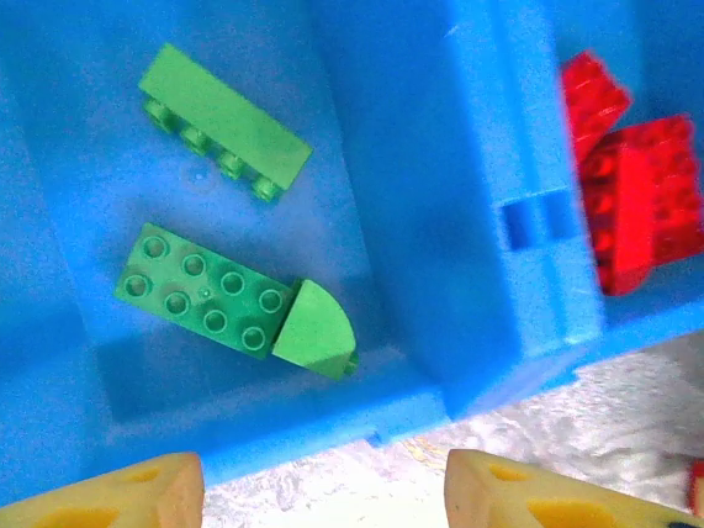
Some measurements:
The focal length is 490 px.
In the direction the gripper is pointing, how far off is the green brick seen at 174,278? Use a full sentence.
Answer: The along-axis distance from the fingertips to the green brick seen at 174,278 works out to 10.4 centimeters.
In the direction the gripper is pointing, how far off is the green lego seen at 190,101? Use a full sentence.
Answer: The along-axis distance from the fingertips to the green lego seen at 190,101 works out to 11.6 centimeters.
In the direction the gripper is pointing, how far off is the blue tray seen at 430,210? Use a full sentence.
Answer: The along-axis distance from the fingertips to the blue tray seen at 430,210 works out to 7.0 centimeters.
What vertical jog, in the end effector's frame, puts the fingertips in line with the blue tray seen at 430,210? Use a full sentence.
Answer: The up/down move of the end effector in its own frame that lines it up with the blue tray seen at 430,210 is 3.4 centimeters up.
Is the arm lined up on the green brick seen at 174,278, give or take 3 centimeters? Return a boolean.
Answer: False
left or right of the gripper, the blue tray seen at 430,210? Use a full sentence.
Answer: The blue tray seen at 430,210 lies to the gripper's right.
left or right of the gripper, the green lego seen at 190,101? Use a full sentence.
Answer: Relative to my fingers, the green lego seen at 190,101 is on my left.
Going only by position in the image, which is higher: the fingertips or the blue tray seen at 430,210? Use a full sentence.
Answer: In the image, the blue tray seen at 430,210 appears higher than the fingertips.
